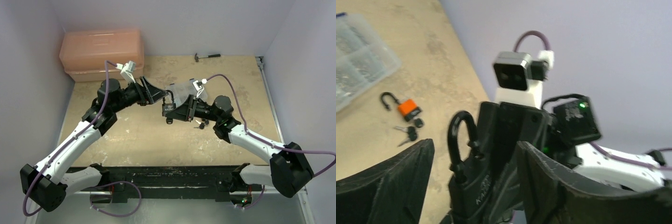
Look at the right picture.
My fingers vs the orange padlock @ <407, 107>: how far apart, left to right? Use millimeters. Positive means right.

-170

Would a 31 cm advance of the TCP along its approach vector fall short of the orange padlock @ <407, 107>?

nope

